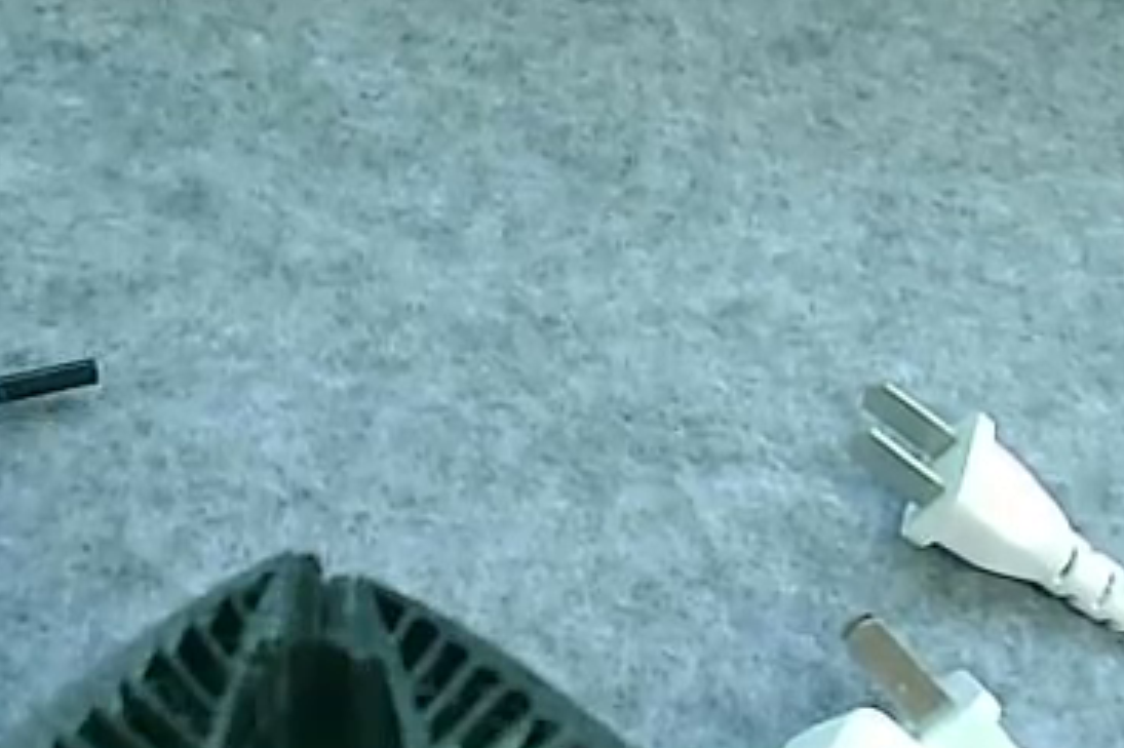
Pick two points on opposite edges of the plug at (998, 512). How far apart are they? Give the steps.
Actual span: about 1.7 cm
Opposite edges: (955, 553), (1036, 477)
Span in the image = sqrt((1036 - 955)^2 + (553 - 477)^2) = 111 px
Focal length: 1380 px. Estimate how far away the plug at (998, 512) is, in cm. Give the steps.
Distance from the camera = focal length * actual span / span in the image = 1380 * 1.7 / 111 = 21.1 cm
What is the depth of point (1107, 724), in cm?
21.7
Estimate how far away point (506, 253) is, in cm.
24.2
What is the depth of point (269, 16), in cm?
26.0
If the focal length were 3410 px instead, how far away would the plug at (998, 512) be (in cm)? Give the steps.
Distance from the camera = focal length * actual span / span in the image = 3410 * 1.7 / 111 = 52.2 cm
